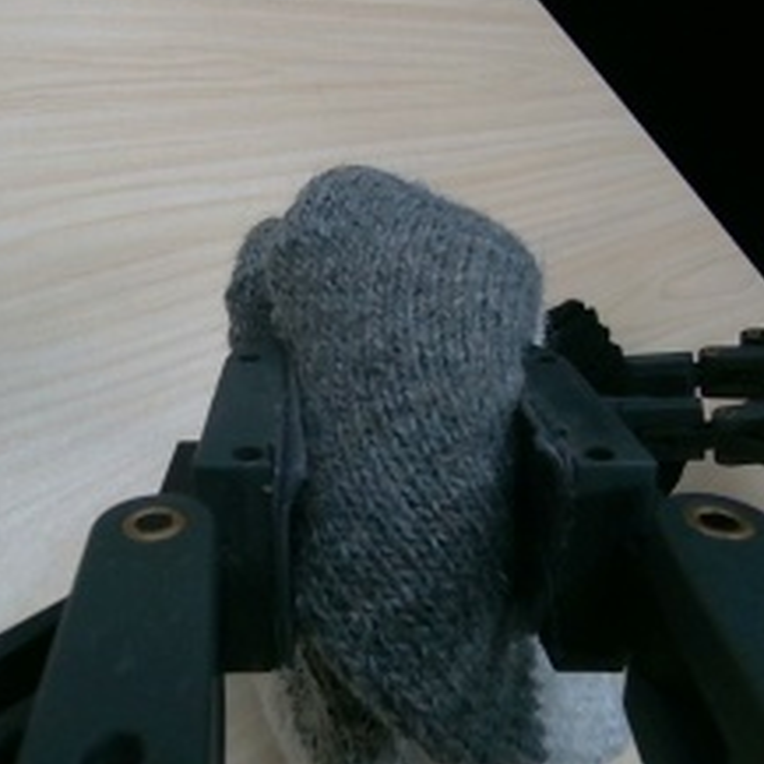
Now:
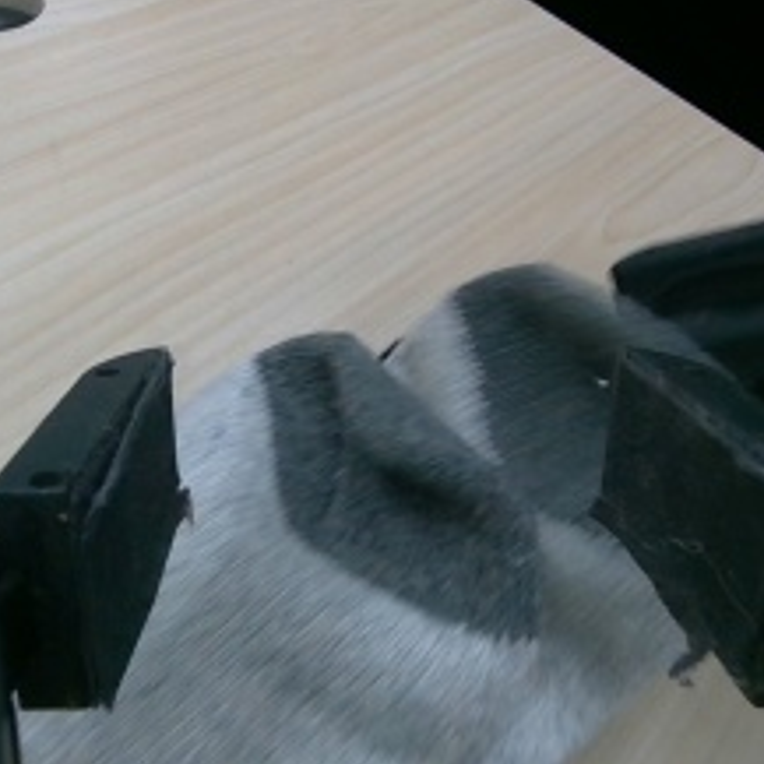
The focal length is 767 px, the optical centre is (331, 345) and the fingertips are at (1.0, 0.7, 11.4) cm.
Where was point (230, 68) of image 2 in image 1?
[433, 76]
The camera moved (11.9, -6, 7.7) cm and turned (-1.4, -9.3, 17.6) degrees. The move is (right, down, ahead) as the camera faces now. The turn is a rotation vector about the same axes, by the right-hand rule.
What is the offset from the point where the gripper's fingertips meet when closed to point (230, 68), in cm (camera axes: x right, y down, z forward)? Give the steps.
In image 1: (433, 76)
Lens distortion: small
Without the rotation = (433, 76) rotated by (1.4, 9.3, -17.6) degrees = (469, 9)
Disparity in x = 469 - 230 = 239 px
Pixels from centre = 469 - 331 = 138 px
Depth = (focal length * move right - pixels from centre * move ahead) / disparity = (767 * 11.9 - 138 * 7.7) / 239 = (9127.3 - 1062.6) / 239 = 8064.7 / 239 = 33.7 cm
Right of the camera = (x - centre x) * depth / focal length = (230 - 331) * 33.7 / 767 = -4.4 cm
Down from the camera = (y - centre y) * depth / focal length = (68 - 345) * 33.7 / 767 = -12.2 cm
From the fingertips = (right, down, depth) - fingertips = (-4.4, -12.2, 33.7) - (1.0, 0.7, 11.4) = (-5.4, -12.9, 22.3) cm
If I closed now, would that point be between the fingertips? no
